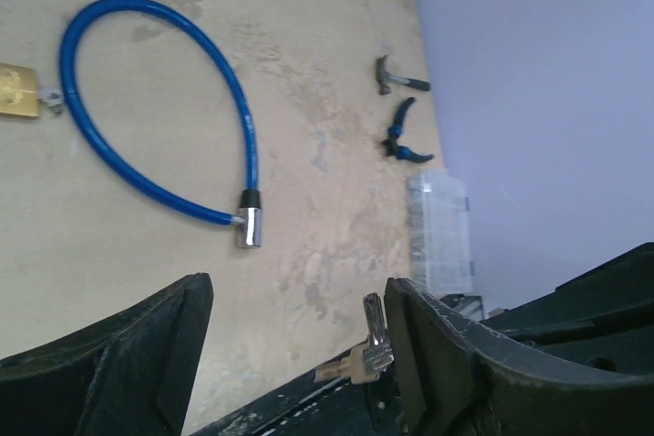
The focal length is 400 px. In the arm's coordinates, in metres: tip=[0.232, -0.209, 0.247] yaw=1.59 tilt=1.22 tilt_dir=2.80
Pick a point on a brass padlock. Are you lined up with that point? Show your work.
Brass padlock: pixel (11, 94)
Going straight down, the gripper lands at: (99, 297)
Gap right in the image ≈ -0.081 m
Gap up in the image ≈ 0.139 m
Image right, in the arm's axes = (cos(yaw), sin(yaw)) = (cos(1.59), sin(1.59)) = (-0.019, 1.000)
Image up, in the arm's axes = (-sin(yaw), cos(yaw)) = (-1.000, -0.019)
Move = gap right · image right + gap up · image up = -0.081 · (-0.019, 1.000) + 0.139 · (-1.000, -0.019) = (-0.137, -0.084) m
New position = tip + move = (0.232, -0.209) + (-0.137, -0.084) = (0.095, -0.293) m
Length of the move = √((-0.137)² + (-0.084)²) = 0.161 m
Lined up (within 0.02 m)? 0.161 ≥ 0.02, so no
